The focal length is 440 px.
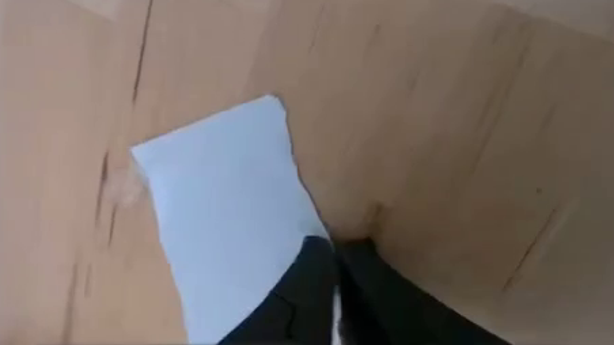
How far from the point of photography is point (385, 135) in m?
0.087

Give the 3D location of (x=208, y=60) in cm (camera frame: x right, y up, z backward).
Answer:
(-2.2, 2.5, -9.8)

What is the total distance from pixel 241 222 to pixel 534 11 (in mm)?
73

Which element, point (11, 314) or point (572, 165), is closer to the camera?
point (572, 165)

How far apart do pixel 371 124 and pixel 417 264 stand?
1.20 inches

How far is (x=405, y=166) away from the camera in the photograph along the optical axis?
0.286 feet

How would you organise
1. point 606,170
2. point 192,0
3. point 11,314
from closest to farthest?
point 606,170, point 192,0, point 11,314

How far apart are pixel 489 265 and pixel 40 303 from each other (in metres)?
0.141

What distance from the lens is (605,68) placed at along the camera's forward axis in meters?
0.071

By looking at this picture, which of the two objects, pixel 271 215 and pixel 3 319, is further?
pixel 3 319

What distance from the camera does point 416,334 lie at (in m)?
0.062

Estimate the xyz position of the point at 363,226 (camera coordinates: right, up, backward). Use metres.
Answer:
(0.012, -0.011, -0.094)

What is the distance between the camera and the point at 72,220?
12.8 centimetres

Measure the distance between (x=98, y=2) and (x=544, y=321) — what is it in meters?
0.120

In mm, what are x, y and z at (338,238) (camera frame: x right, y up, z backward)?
(7, -15, -97)

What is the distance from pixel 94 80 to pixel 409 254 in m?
0.088

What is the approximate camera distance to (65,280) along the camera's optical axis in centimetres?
13.6

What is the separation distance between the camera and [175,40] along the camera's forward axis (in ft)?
0.327

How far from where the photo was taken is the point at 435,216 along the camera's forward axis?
8.7 cm

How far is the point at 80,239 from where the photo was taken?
5.06 inches

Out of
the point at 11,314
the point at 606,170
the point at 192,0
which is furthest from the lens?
the point at 11,314

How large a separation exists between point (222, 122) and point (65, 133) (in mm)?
51
